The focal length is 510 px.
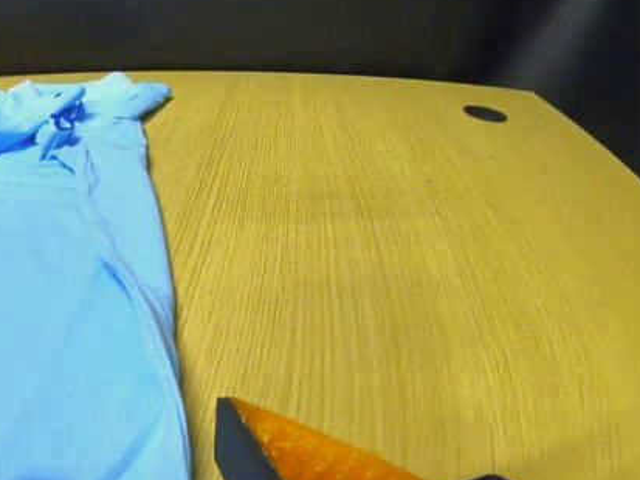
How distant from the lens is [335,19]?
62.7 cm

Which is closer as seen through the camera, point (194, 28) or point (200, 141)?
point (200, 141)

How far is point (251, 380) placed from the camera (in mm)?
208

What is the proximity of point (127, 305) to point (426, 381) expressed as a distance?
155mm

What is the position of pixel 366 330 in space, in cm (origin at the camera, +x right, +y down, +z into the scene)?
(2.6, 5.0, 24.5)

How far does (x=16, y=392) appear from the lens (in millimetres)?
177

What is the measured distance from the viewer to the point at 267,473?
10.9cm

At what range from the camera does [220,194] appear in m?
0.34

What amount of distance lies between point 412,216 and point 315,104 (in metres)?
0.26

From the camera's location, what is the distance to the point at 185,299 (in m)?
0.25

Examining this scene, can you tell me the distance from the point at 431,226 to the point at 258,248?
0.407ft

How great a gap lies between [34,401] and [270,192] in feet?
0.74

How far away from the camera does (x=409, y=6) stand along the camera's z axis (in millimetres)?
626

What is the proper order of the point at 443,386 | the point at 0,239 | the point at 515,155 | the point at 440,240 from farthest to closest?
the point at 515,155, the point at 440,240, the point at 0,239, the point at 443,386

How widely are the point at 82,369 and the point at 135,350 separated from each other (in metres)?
0.03

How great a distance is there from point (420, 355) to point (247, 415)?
0.392 ft

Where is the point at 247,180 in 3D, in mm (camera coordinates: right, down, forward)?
(-54, -50, 366)

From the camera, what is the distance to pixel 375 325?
0.816ft

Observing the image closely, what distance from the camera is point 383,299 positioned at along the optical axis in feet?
0.88

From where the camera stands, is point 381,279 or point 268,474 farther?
point 381,279

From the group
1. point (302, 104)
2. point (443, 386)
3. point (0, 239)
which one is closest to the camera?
point (443, 386)

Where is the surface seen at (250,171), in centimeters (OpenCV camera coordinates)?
(-5.3, -6.0, 37.9)

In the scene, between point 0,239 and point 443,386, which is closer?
point 443,386
